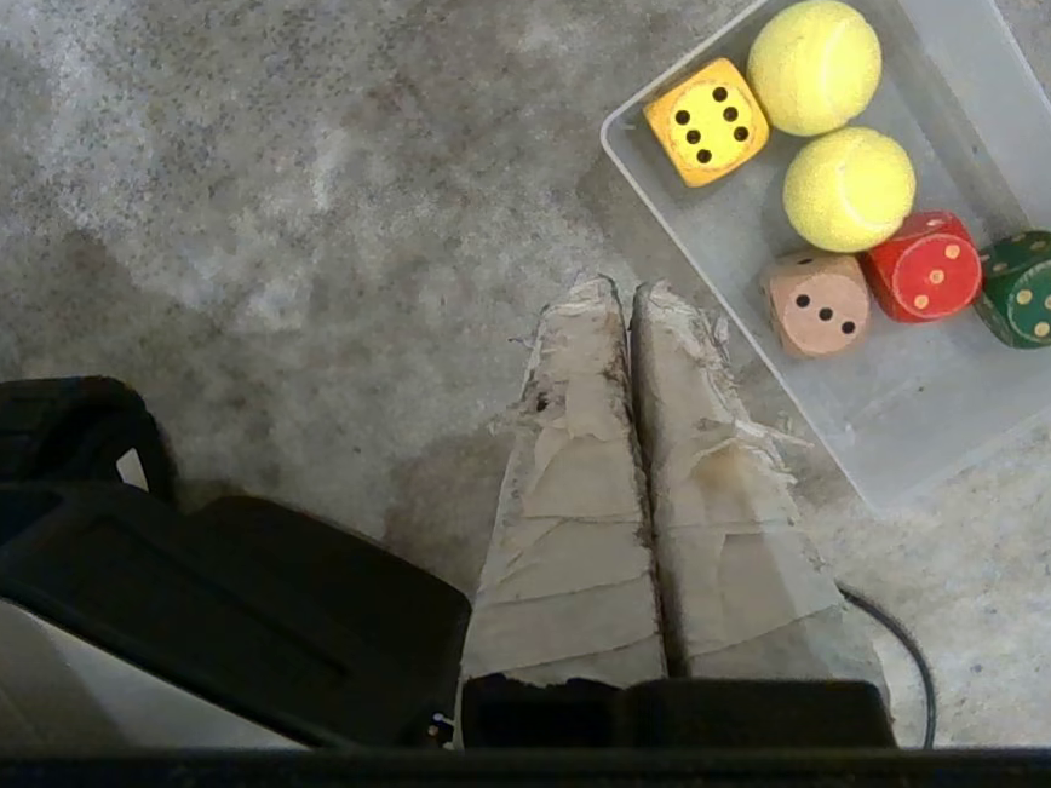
A gripper closing on the yellow die at pixel (707, 118) needs an opening of about 0.048 m.
The depth at the red die at pixel (923, 263) is 0.400 m.
